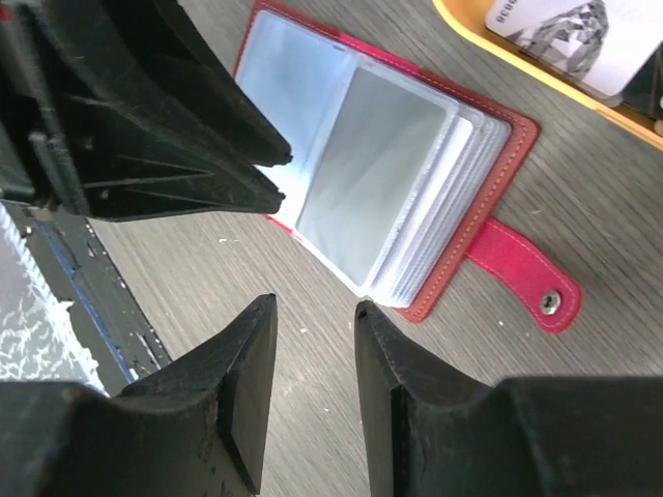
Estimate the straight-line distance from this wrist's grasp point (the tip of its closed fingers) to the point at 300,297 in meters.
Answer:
0.111

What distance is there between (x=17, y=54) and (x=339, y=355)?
19.6 centimetres

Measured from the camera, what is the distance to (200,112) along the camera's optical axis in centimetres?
18.2

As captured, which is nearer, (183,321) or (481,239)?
(481,239)

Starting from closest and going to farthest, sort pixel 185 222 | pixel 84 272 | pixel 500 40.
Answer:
pixel 500 40
pixel 185 222
pixel 84 272

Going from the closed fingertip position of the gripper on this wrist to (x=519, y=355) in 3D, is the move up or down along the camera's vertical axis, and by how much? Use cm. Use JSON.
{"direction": "down", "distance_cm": 2.7}

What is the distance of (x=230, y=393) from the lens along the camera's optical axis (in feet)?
0.242

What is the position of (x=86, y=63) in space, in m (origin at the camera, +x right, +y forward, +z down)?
(-0.064, 0.115, -0.048)

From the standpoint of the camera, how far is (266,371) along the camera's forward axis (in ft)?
0.377

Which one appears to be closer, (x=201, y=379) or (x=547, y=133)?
(x=201, y=379)

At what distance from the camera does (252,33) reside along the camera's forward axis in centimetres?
23.0

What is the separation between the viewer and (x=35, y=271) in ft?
1.417

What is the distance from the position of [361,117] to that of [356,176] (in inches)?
1.02

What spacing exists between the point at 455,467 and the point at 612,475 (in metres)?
0.020

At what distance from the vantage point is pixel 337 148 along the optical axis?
0.688 feet

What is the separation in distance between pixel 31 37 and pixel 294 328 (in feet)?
0.635

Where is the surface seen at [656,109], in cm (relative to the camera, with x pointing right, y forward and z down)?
(10.5, 14.6, -4.5)

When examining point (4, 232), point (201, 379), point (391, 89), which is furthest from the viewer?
point (4, 232)

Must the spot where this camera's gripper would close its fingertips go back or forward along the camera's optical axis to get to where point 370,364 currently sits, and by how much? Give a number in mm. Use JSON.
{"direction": "back", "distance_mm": 52}

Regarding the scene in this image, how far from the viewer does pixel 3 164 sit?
14.5 centimetres

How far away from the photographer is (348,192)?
207 millimetres

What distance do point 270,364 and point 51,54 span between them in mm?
103

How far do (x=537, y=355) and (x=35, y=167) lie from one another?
0.209m

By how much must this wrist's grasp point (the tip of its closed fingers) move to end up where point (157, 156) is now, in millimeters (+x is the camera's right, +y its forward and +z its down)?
(-59, 16, -54)

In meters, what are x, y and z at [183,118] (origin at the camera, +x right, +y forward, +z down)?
(-0.050, 0.151, -0.044)

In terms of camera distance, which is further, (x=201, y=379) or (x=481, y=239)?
(x=481, y=239)

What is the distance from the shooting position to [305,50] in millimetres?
219
